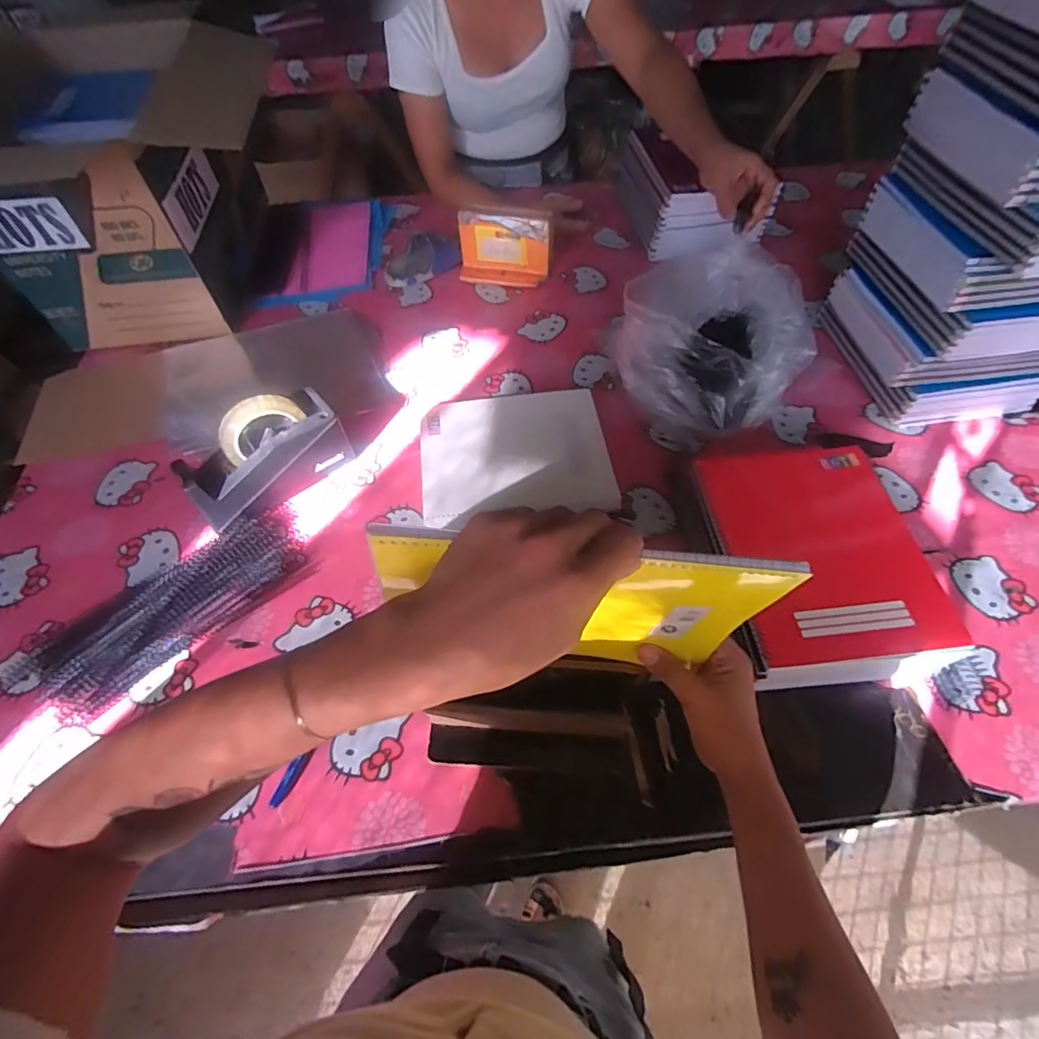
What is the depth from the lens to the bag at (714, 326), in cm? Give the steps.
Opposite edges: (618, 374), (806, 308)
Physical size across the line of sight ≈ 28.6 cm
Apparent size = √((806 - 618)² + (374 - 308)²) = 199 px
Focal length ≈ 530 px
Depth = focal length × physical size / apparent size = 530 × 28.6 / 199 = 76.2 cm
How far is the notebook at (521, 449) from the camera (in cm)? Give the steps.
Opposite edges: (421, 470), (607, 449)
Physical size across the line of sight ≈ 25.2 cm
Apparent size = √((607 - 421)² + (470 - 449)²) = 187 px
Depth = focal length × physical size / apparent size = 530 × 25.2 / 187 = 71.4 cm
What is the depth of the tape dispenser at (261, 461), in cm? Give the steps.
Opposite edges: (187, 495), (331, 408)
Physical size across the line of sight ≈ 21.5 cm
Apparent size = √((331 - 187)² + (495 - 408)²) = 168 px
Depth = focal length × physical size / apparent size = 530 × 21.5 / 168 = 67.8 cm
